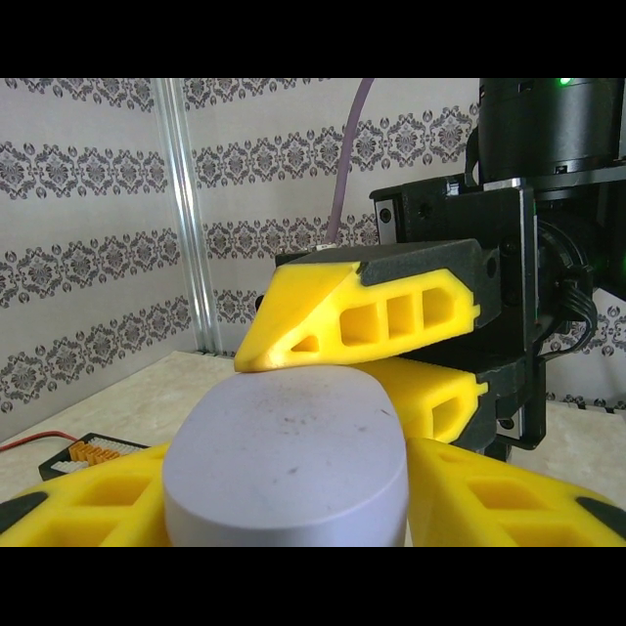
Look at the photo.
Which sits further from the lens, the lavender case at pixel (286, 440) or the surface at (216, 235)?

the surface at (216, 235)

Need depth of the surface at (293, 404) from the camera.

72 millimetres

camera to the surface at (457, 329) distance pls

105 millimetres

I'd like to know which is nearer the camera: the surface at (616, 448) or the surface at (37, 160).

the surface at (616, 448)

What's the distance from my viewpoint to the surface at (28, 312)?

520 millimetres

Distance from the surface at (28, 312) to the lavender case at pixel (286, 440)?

593 millimetres

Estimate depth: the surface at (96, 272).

604 millimetres

